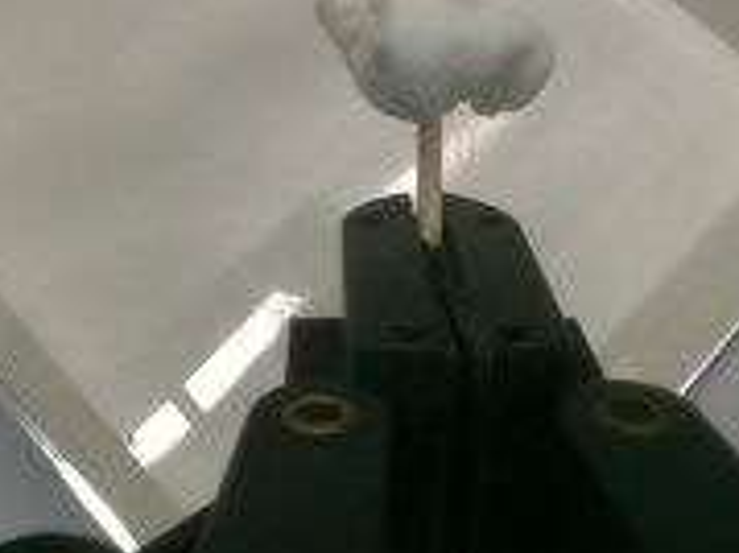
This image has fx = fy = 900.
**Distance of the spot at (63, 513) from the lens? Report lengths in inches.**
5.2 inches.

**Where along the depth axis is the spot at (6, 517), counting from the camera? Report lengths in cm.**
13.0 centimetres.

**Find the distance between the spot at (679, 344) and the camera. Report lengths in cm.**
15.3 centimetres.

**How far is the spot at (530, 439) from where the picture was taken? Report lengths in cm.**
7.9 centimetres.

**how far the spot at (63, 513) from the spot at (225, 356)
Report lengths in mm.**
33 millimetres.

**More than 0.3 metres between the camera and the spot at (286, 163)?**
No.

